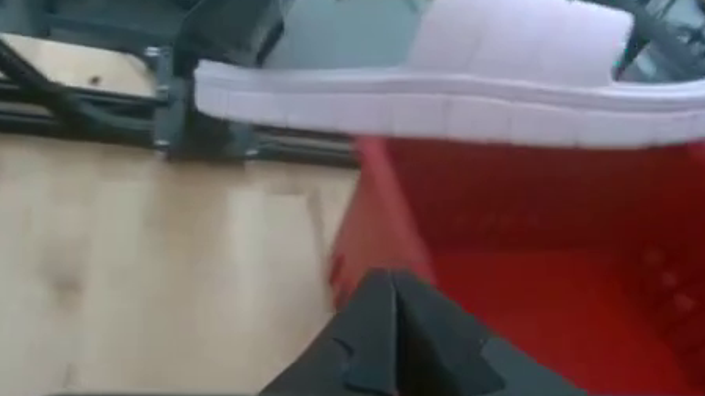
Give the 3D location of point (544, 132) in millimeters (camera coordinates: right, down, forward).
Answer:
(76, -26, 206)

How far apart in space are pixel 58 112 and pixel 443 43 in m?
0.51

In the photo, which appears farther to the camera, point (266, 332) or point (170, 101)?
point (170, 101)

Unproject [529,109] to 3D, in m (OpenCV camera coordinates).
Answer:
(0.069, -0.035, 0.204)

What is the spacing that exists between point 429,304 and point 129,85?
68.1cm

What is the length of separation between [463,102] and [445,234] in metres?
0.41

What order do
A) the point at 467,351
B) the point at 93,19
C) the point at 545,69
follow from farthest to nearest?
the point at 93,19, the point at 545,69, the point at 467,351

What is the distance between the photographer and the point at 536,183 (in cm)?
58.3

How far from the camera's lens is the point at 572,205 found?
628 millimetres

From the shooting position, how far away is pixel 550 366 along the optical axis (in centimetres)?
56.7

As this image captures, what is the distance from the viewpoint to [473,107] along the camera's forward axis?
0.21m

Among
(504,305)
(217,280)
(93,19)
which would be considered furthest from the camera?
(93,19)

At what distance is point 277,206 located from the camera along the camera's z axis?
622mm

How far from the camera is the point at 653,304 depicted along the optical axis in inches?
25.26

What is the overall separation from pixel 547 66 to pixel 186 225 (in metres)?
0.45

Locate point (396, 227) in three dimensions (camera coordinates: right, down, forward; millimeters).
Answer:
(31, 21, 362)

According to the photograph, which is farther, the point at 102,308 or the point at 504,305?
the point at 504,305

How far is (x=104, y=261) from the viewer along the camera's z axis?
48.8 cm

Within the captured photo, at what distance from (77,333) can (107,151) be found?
23.8cm

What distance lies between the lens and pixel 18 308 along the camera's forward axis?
1.399 ft

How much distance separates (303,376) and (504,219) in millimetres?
584

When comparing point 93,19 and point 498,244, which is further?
point 93,19

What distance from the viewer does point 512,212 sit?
0.61m
